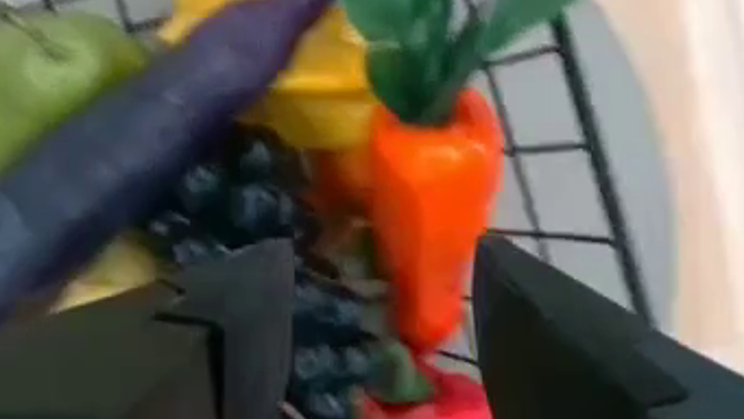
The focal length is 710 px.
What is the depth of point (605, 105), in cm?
33.3
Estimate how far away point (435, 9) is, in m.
0.18
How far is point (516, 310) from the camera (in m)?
0.09
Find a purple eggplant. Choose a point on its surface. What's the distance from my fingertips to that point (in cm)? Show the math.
Where the fingertips would meet: pixel (359, 282), depth ≈ 10.9 cm
Purple eggplant: pixel (79, 188), depth ≈ 19.5 cm
Ahead = object depth − fingertip depth = 19.5 − 10.9 = 8.6 cm
Right of the fingertips ≈ -6.9 cm
Down from the fingertips ≈ -1.1 cm
Distance = √(ahead² + right² + down²) = √(8.6² + (-6.9)² + (-1.1)²) = 11.1 cm
